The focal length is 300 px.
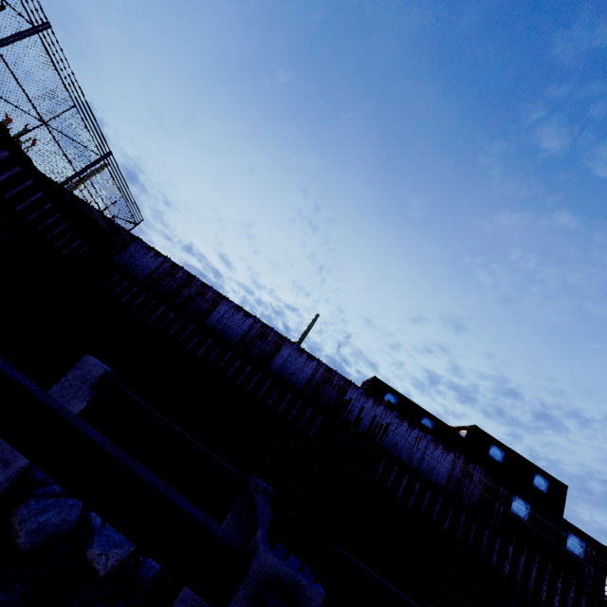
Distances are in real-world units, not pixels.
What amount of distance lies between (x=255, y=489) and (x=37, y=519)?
4653mm

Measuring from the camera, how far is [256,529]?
4570 millimetres

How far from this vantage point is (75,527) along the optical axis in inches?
272

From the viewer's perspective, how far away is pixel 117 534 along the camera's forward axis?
278 inches

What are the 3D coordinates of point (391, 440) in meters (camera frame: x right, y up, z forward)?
(4.24, -6.62, 14.66)

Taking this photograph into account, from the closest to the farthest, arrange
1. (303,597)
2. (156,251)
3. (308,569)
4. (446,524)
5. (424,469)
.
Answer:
(303,597) → (308,569) → (446,524) → (424,469) → (156,251)

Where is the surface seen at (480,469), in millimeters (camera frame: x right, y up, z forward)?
(8619, -8065, 14789)

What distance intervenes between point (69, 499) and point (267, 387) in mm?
6747

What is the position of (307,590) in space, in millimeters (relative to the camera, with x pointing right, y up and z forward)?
(34, -2258, 2389)

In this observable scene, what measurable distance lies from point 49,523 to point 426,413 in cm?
1978

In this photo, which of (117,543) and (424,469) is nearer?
(117,543)

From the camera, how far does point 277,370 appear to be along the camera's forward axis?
1513cm

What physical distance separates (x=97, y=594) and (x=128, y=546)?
89cm

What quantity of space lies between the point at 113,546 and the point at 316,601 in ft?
22.4

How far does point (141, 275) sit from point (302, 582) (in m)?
16.4

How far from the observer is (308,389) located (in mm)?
15000

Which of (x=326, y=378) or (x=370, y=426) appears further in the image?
(x=326, y=378)

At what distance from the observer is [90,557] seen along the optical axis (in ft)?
21.3

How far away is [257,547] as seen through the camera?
2588 millimetres

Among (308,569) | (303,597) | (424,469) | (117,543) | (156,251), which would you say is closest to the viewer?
(303,597)

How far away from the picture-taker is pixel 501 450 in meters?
17.9

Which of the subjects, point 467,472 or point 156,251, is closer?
point 467,472

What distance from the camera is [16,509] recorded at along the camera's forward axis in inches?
259
